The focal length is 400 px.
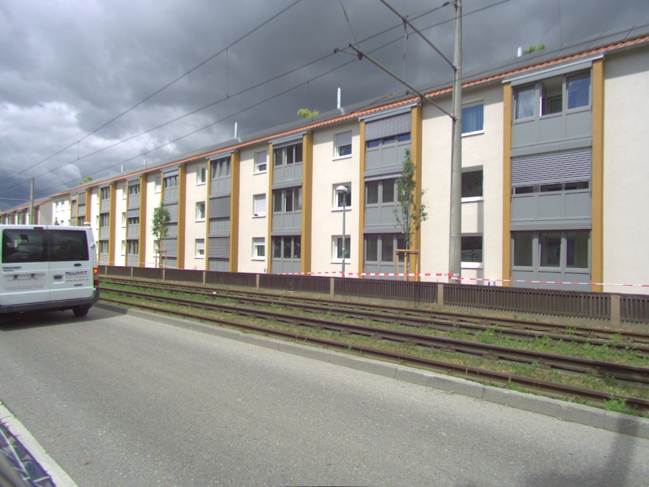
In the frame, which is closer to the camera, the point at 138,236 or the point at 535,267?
the point at 535,267

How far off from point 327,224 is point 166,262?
16987mm

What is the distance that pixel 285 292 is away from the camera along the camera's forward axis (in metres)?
15.4

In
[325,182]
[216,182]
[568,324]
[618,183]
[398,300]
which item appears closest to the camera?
[568,324]

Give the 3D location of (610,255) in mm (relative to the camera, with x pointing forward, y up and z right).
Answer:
(13115, -383, 9351)

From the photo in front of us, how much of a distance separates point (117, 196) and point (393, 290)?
36481 millimetres

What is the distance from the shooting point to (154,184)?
115ft

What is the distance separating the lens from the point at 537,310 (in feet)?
31.3

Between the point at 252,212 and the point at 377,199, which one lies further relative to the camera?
the point at 252,212

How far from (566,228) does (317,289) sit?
8660 mm

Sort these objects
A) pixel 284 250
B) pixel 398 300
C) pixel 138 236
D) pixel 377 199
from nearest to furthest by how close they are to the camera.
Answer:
pixel 398 300 < pixel 377 199 < pixel 284 250 < pixel 138 236

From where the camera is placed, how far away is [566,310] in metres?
9.20

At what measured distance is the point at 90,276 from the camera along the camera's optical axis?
848cm

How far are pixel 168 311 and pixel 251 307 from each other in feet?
7.85

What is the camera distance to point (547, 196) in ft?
46.2

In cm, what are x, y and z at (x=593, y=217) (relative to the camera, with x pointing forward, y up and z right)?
(1300, 83, 872)

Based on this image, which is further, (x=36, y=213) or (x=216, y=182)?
(x=36, y=213)

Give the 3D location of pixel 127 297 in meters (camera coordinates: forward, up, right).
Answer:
(15.23, -1.97, -7.36)

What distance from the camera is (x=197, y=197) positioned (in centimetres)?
3019

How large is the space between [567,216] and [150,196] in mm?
32005

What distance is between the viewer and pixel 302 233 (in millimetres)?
21900

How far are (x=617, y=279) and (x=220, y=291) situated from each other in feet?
46.8

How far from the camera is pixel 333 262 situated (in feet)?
69.9
